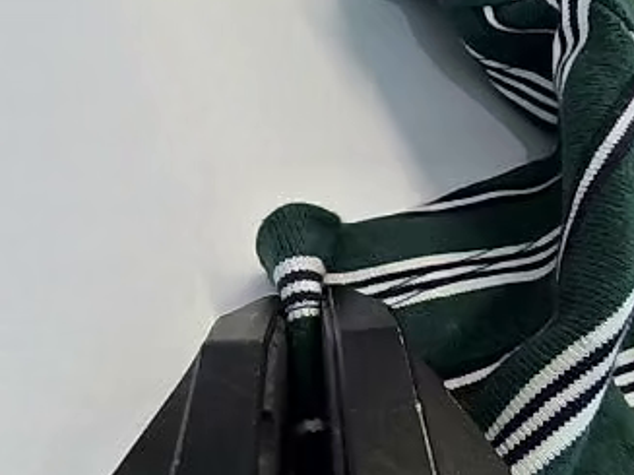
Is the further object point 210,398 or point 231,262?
point 231,262

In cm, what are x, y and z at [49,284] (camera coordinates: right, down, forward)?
(-4.7, 0.8, 9.9)

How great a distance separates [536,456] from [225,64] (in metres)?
0.109

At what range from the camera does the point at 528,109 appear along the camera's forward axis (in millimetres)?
152

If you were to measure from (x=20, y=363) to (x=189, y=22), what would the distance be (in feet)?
0.318

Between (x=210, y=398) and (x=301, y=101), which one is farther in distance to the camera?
(x=301, y=101)

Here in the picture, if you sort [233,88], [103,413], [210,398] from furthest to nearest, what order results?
[233,88]
[103,413]
[210,398]

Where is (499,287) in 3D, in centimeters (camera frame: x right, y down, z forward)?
(3.2, 0.9, 10.7)

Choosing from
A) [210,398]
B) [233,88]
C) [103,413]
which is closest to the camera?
[210,398]

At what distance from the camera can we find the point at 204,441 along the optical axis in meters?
0.061

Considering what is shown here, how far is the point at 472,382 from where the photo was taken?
9.7 cm

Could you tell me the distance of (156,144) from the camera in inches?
4.85

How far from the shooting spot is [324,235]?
0.336 ft

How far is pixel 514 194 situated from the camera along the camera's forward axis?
12.4cm

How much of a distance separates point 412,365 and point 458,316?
0.034 m

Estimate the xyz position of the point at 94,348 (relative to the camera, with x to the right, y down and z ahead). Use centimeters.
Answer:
(-3.8, 1.9, 9.5)

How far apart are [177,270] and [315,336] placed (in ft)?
0.118

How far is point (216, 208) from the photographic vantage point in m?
0.119

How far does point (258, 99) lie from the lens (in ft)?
0.465

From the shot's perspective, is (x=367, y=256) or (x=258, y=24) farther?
(x=258, y=24)

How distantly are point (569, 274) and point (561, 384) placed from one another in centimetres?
1.9

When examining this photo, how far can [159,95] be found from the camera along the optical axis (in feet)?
0.433

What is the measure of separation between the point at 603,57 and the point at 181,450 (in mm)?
103
